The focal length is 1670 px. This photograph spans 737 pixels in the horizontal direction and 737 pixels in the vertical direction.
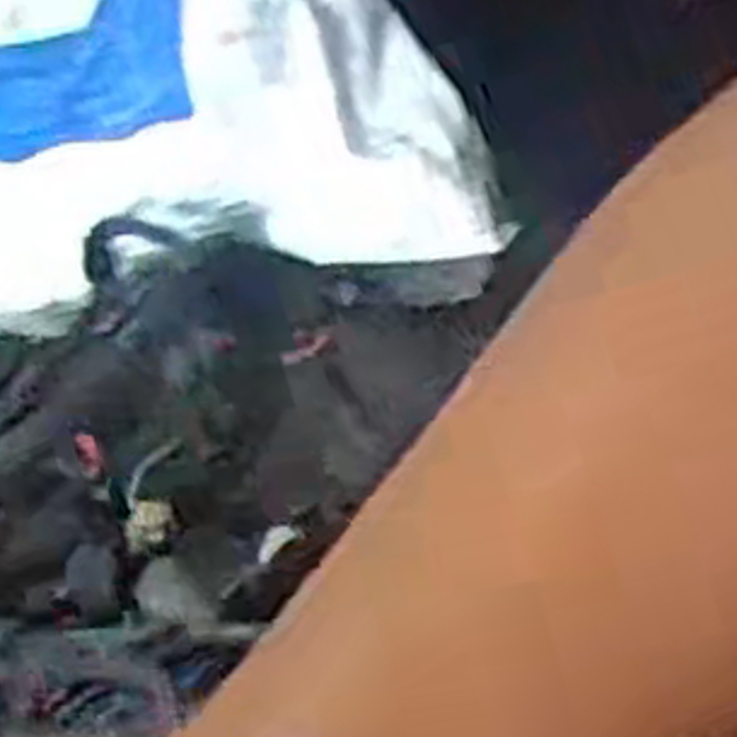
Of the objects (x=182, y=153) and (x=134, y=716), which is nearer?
(x=134, y=716)

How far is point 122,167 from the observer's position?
106.3 centimetres

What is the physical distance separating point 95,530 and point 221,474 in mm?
78

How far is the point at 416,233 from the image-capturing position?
1053 millimetres

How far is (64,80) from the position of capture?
110.2 centimetres

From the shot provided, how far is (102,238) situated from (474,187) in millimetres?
233

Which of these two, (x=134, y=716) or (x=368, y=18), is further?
(x=368, y=18)

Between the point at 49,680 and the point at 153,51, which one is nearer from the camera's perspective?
the point at 49,680

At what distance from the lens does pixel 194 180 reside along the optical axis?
3.435 ft

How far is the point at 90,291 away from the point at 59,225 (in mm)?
49

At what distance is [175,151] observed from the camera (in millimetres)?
1034

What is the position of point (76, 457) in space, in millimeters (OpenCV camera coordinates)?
(-163, 50, 939)

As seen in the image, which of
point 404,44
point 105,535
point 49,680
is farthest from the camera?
point 404,44

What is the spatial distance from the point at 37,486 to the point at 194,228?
201 millimetres

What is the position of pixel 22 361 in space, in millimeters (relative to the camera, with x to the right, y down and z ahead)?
(-214, -4, 1053)

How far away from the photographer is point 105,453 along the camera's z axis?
37.07 inches

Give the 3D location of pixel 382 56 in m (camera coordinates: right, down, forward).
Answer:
(0.010, -0.192, 1.047)

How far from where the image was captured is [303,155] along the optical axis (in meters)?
1.034

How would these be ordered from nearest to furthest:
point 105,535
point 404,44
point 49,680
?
point 49,680 < point 105,535 < point 404,44

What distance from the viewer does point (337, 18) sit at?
104.4 cm

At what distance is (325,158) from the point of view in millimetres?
1032

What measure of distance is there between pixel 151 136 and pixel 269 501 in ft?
0.780

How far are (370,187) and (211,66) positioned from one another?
121 millimetres
